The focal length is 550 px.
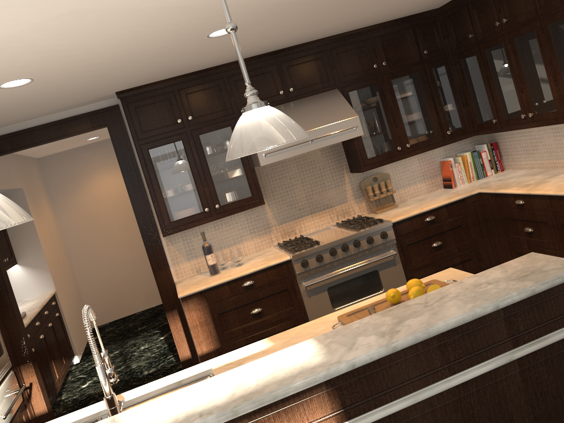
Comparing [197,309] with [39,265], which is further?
[39,265]

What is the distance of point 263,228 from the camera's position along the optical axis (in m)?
5.10

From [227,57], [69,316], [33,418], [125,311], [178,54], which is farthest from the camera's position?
[125,311]

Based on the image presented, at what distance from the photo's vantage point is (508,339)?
1940mm

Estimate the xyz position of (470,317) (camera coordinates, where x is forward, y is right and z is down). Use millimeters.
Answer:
(1881, 628, 351)

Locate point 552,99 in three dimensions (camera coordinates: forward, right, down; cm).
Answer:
(413, 204, -85)

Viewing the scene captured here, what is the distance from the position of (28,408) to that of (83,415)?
2.48 metres

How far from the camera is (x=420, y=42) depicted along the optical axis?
5043 mm

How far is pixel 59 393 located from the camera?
5.81 meters

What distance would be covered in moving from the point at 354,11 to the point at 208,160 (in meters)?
1.69

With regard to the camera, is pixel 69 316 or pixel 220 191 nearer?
pixel 220 191

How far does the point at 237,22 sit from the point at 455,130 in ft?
8.85

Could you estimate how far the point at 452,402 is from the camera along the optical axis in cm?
191

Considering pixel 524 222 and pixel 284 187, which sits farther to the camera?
pixel 284 187

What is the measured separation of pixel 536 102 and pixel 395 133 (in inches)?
47.8

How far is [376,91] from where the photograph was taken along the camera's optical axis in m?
4.98

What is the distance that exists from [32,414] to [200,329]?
1621mm

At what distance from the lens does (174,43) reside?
3.36 meters

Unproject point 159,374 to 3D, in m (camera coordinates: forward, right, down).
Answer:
(5.49, -1.19, 1.57)

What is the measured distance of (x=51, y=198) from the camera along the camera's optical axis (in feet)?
26.2

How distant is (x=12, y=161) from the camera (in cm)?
630

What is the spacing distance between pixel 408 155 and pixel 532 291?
326 centimetres

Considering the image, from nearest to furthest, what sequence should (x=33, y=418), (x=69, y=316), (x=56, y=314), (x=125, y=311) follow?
(x=33, y=418), (x=56, y=314), (x=69, y=316), (x=125, y=311)
